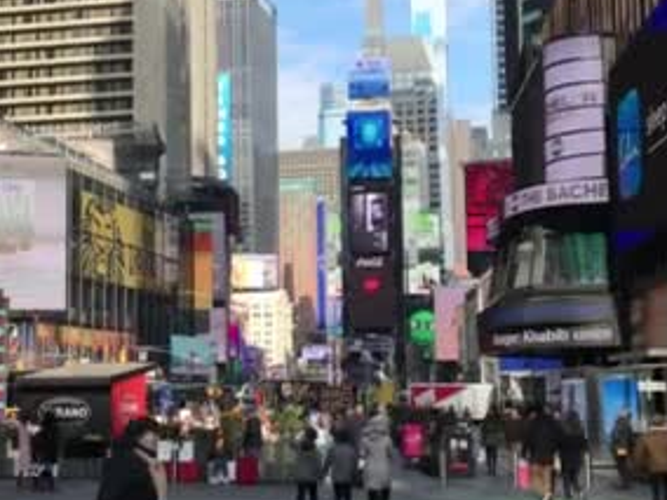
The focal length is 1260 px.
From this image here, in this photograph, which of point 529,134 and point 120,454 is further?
point 529,134

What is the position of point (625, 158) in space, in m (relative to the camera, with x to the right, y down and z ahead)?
(10.58, -3.32, 46.05)

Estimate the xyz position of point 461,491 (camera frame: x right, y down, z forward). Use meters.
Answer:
(2.74, 5.19, 27.05)

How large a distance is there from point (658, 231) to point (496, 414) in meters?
9.97

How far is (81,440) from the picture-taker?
115 ft

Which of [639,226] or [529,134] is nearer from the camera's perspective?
[639,226]

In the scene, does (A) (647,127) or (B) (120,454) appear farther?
(A) (647,127)

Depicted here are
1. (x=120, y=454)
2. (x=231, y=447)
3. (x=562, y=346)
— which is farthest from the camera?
(x=562, y=346)

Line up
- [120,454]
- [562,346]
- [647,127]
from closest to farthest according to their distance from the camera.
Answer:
[120,454] → [647,127] → [562,346]

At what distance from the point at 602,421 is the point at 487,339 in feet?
60.2

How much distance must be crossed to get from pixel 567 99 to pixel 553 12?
22.6m

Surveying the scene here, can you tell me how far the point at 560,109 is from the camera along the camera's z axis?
50.5m

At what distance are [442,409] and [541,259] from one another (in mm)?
14850

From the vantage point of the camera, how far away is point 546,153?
169ft

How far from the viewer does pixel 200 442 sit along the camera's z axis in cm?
3044

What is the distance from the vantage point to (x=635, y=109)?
44404mm

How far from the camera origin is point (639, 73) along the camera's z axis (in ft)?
143

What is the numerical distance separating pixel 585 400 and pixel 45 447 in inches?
649

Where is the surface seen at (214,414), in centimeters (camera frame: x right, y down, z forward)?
(-402, 557, 4233)

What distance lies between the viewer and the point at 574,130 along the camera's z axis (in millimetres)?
49925

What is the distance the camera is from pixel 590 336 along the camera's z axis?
4962cm

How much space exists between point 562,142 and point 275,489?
26.0m

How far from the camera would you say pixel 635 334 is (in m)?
47.9
